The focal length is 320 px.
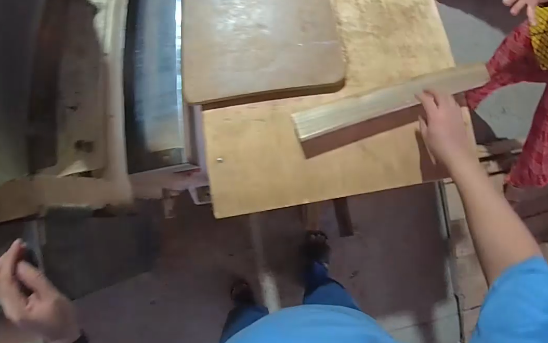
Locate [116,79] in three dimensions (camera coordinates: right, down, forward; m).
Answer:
(-0.314, -0.186, 0.563)

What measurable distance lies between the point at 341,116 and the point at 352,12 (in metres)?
0.301

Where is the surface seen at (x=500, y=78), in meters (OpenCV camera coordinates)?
(0.803, -0.364, 0.913)

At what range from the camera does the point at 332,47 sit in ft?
2.155

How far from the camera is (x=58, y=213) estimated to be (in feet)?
1.100

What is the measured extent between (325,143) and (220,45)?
31.9 centimetres

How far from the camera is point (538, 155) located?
81.4 cm

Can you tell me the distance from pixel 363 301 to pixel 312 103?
3.581 feet

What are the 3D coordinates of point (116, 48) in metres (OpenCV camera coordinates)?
(-0.327, -0.257, 0.570)

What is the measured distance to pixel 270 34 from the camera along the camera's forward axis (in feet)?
2.170

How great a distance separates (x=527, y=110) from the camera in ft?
4.515

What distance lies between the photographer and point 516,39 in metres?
0.735

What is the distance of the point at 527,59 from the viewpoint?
729mm

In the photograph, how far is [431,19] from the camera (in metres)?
0.676

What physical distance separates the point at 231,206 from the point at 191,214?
0.832 metres

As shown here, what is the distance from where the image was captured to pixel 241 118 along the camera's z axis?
66.5 centimetres
